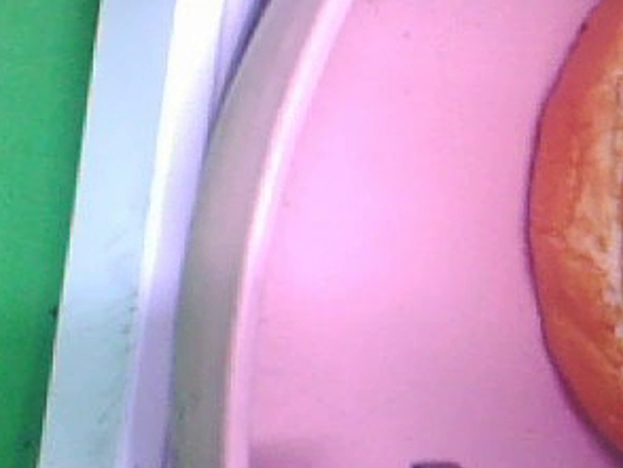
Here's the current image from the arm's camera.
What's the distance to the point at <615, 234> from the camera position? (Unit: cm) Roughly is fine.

18 cm

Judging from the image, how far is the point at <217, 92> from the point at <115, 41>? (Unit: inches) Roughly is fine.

1 in

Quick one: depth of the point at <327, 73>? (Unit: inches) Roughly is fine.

7 in

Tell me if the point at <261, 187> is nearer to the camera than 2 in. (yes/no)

no

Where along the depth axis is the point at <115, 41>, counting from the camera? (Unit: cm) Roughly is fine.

17 cm

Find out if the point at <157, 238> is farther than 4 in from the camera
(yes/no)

yes

